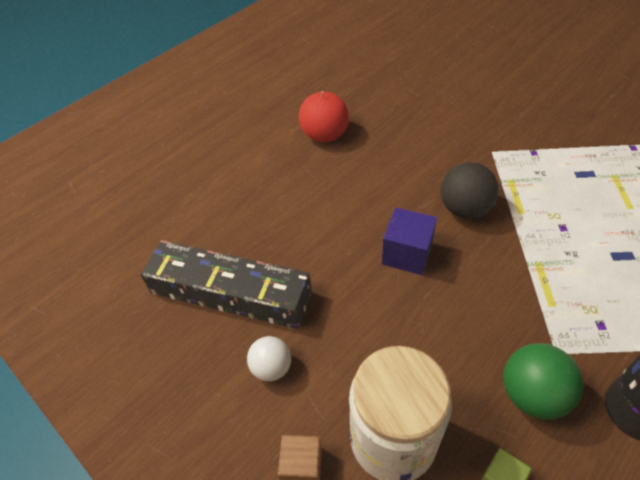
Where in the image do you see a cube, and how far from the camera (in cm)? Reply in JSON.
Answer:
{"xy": [300, 458], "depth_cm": 44.8}

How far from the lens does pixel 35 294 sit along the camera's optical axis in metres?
0.609

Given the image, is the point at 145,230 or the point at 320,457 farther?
the point at 145,230

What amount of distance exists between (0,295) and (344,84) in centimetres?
55.3

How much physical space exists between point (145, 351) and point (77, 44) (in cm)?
193.0

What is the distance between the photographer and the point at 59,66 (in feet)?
6.543

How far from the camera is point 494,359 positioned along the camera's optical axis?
1.737 feet

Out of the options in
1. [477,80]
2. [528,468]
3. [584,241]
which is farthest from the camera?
[477,80]

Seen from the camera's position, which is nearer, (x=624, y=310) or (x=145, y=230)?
(x=624, y=310)

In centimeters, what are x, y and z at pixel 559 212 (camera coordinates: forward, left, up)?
(64.2, -29.1, 3.3)

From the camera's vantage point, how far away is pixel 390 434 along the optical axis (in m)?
0.375

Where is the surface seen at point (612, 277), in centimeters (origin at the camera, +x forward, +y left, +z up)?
(58.1, -32.2, -4.1)

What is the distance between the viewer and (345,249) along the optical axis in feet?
2.050

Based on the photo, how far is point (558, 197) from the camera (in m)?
0.657

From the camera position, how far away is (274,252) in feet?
2.059

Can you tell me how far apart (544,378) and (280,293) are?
25.8cm

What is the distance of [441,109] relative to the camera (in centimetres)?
77.5

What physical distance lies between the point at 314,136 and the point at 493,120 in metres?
0.259
